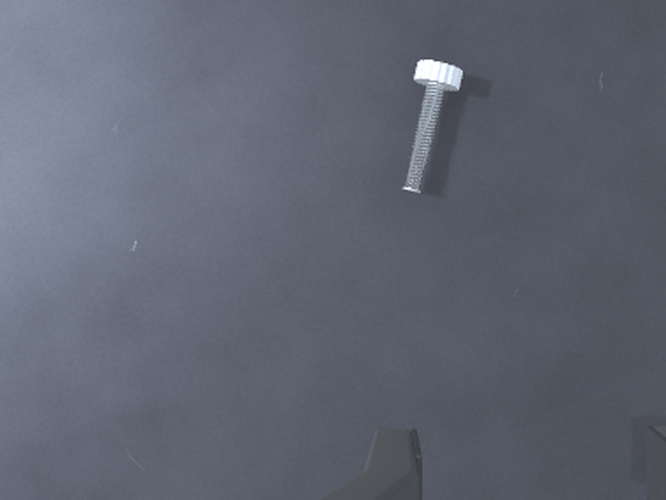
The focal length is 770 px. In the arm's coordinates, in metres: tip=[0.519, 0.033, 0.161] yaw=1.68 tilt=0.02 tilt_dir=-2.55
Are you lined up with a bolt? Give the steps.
Bolt: pixel (435, 88)
Spot straight below the gripper: (483, 388)
Offset right in the image ≈ -0.012 m
Offset up in the image ≈ 0.080 m
Image right, in the arm's axes = (cos(yaw), sin(yaw)) = (cos(1.68), sin(1.68)) = (-0.109, 0.994)
Image up, in the arm's axes = (-sin(yaw), cos(yaw)) = (-0.994, -0.109)
Move = offset right * image right + offset up * image up = -0.012 * (-0.109, 0.994) + 0.080 * (-0.994, -0.109) = (-0.078, -0.021) m
Goal = tip + move = (0.519, 0.033) + (-0.078, -0.021) = (0.441, 0.012) m
Distance to move = sqrt((-0.078)^2 + (-0.021)^2) = 0.081 m
Lined up (within 0.02 m)? 0.081 >= 0.02, so no
